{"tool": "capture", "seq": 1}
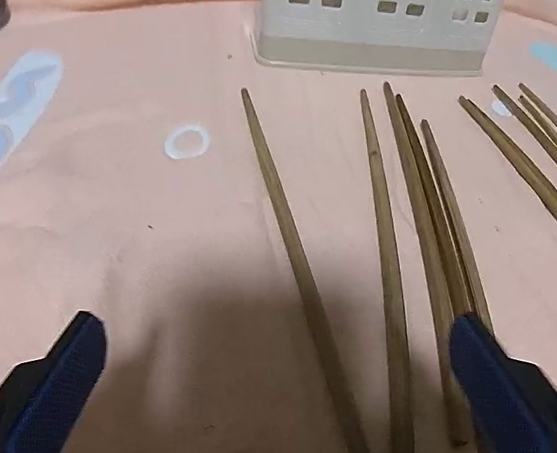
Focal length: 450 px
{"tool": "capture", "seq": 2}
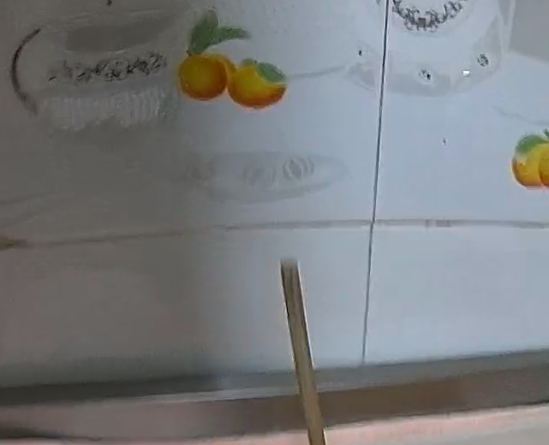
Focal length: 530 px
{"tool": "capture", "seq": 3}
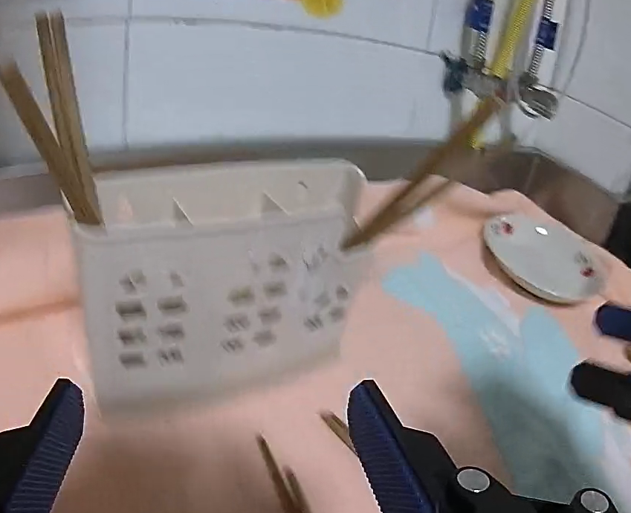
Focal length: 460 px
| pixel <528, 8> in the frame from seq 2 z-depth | 315 mm. |
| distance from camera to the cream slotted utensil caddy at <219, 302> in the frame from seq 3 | 247 mm. |
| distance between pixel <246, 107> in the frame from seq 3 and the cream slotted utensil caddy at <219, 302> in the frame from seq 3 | 222 mm. |
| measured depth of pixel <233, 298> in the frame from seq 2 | 356 mm. |
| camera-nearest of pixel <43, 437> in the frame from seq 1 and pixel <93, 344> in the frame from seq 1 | Pixel <43, 437> in the frame from seq 1. |
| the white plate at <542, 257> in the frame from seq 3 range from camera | 588 mm. |
